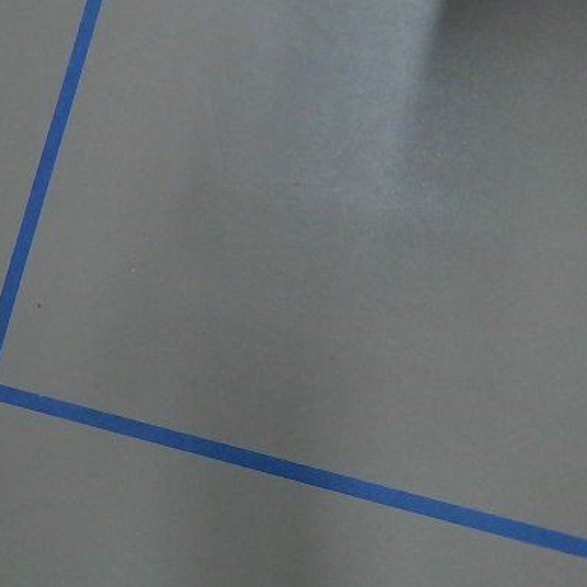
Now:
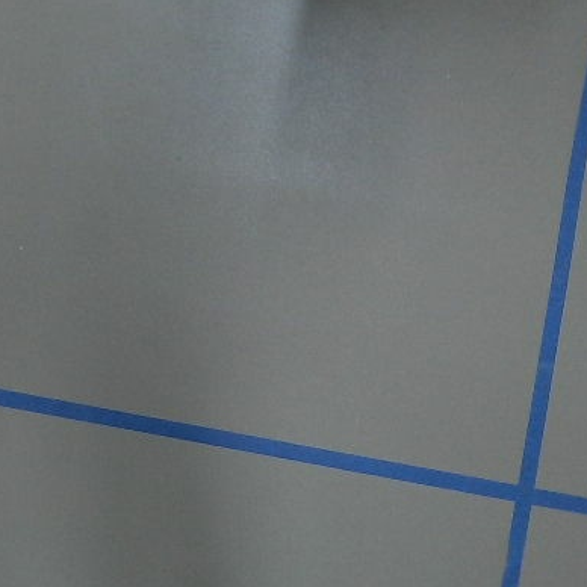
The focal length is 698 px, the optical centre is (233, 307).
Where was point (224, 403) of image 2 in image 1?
[334, 442]
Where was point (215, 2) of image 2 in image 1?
[341, 25]
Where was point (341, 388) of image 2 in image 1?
[462, 434]
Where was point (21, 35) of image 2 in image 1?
[144, 58]
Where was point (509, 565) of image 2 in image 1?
out of view
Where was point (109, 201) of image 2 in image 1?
[223, 227]
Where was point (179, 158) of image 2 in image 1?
[297, 184]
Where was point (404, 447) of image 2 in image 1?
[531, 504]
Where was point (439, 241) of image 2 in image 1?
[577, 280]
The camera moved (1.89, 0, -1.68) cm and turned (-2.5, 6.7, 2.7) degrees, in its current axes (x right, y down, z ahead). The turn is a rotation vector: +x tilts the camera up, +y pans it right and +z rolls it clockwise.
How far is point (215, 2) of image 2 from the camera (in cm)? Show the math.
In image 1: (341, 25)
Lens distortion: small
With the camera's turn undone = (341, 25) rotated by (2.5, -6.7, -2.7) degrees = (246, -11)
Parallax in x = 246 - 215 = 31 px
Pixels from centre = 246 - 233 = 13 px
Depth = (focal length · move right - pixels from centre · move ahead) / parallax = (698 · 1.89 - 13 · (-1.68)) / 31 = (1319.22 - (-21.84)) / 31 = 1341.06 / 31 = 43.3 cm
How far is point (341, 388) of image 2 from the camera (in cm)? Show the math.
In image 1: (462, 434)
Lens distortion: small
With the camera's turn undone = (462, 434) rotated by (2.5, -6.7, -2.7) degrees = (378, 391)
Parallax in x = 378 - 341 = 37 px
Pixels from centre = 378 - 233 = 145 px
Depth = (focal length · move right - pixels from centre · move ahead) / parallax = (698 · 1.89 - 145 · (-1.68)) / 37 = (1319.22 - (-243.6)) / 37 = 1562.82 / 37 = 42.2 cm
